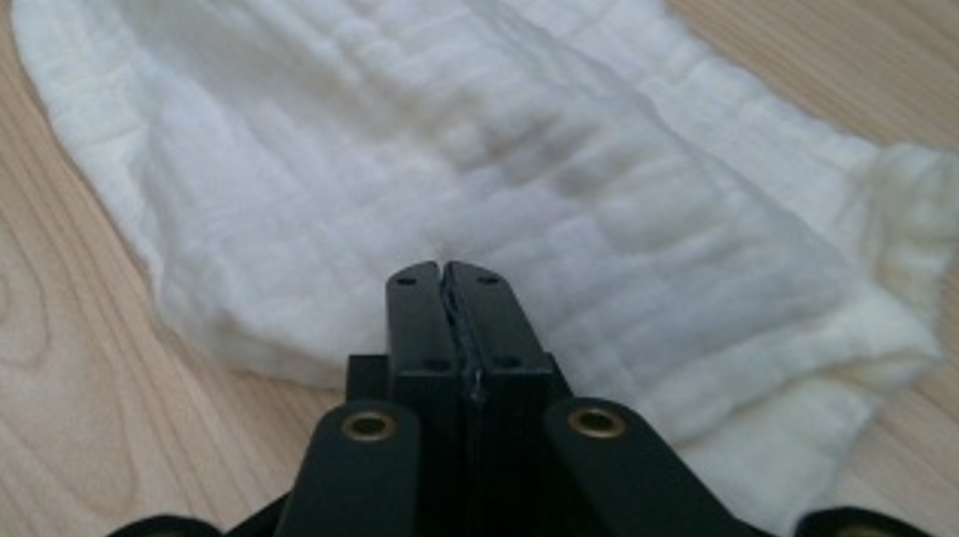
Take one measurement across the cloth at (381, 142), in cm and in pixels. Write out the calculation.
Actual span ~ 22.4 cm
Edge pixels: (15, 30), (935, 313)
Apparent span = sqrt((935 - 15)**2 + (313 - 30)**2) = 963 px
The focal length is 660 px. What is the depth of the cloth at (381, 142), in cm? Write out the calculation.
Depth = focal length * actual span / apparent span = 660 * 22.4 / 963 = 15.4 cm
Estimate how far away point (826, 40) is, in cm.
16.9
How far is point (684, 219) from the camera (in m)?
0.113
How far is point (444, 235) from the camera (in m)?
0.122
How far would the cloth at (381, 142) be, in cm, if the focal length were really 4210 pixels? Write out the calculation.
Depth = focal length * actual span / apparent span = 4210 * 22.4 / 963 = 97.9 cm
